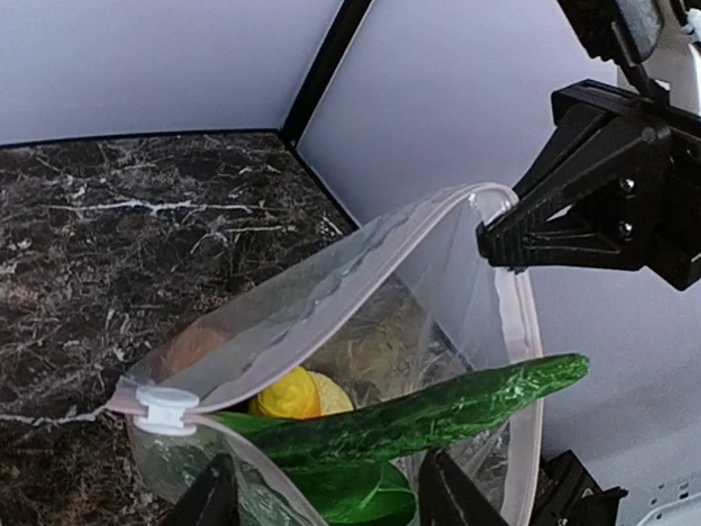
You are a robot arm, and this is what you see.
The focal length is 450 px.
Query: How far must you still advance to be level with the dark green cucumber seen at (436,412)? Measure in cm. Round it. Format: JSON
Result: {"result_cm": 6}
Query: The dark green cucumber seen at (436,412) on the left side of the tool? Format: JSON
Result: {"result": false}
